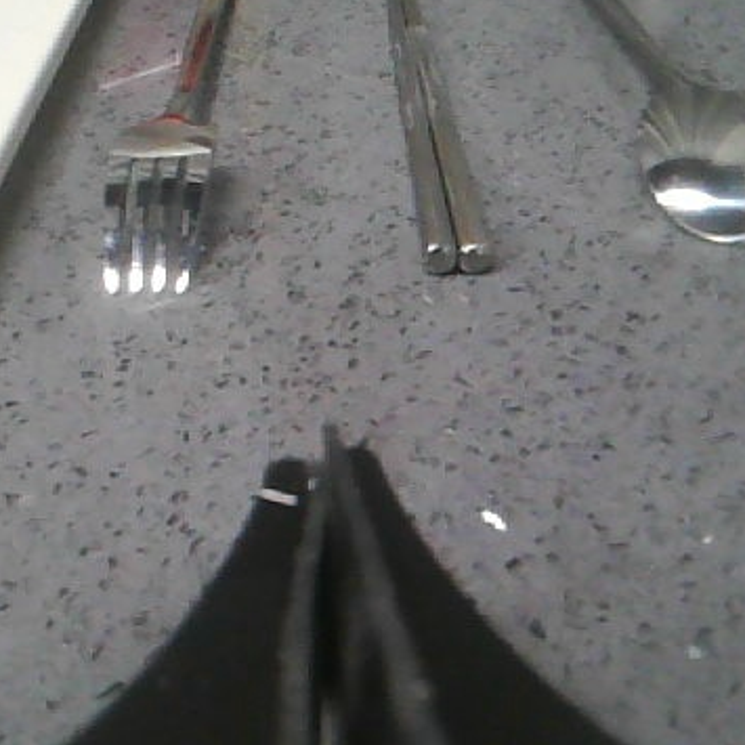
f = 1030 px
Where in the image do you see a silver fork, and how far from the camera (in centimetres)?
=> column 171, row 152, 23.2 cm
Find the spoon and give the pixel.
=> column 693, row 112
